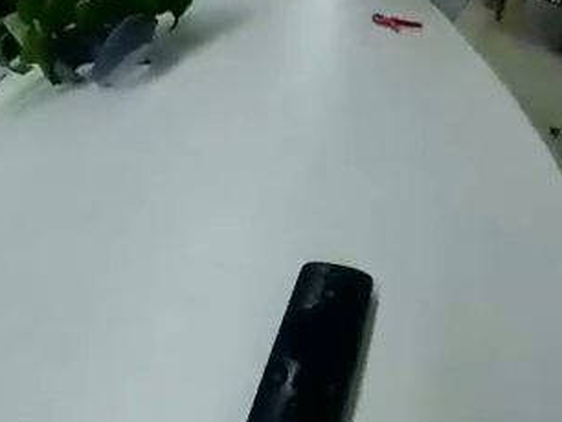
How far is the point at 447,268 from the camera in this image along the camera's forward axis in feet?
0.706

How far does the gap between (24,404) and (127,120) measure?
28.7 centimetres

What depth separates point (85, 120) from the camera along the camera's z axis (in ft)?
1.267

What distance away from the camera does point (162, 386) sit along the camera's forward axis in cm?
16.8

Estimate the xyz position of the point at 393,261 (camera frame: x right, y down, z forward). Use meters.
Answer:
(0.066, 0.028, 0.220)

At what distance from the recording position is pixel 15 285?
0.220 m

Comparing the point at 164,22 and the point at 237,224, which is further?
the point at 164,22

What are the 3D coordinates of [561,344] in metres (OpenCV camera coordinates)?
(0.165, 0.064, 0.175)

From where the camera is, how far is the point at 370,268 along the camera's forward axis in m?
0.216

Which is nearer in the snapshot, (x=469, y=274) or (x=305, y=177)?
(x=469, y=274)

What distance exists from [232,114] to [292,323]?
236mm

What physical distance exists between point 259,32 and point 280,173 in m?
0.401

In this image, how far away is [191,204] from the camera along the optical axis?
0.859 ft

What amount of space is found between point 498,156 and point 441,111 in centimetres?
8.3

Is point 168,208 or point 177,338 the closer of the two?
point 177,338

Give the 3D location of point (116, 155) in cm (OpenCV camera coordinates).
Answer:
(-14.1, -5.7, 32.0)

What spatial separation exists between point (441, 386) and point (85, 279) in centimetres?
21.4

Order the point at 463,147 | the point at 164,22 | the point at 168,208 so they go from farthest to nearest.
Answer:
1. the point at 164,22
2. the point at 463,147
3. the point at 168,208

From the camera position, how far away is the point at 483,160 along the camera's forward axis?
30.2 centimetres

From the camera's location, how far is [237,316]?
0.195 meters

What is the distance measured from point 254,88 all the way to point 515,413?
36.6cm

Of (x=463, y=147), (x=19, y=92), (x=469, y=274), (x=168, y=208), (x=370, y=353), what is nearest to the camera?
(x=370, y=353)

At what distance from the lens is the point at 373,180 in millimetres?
275
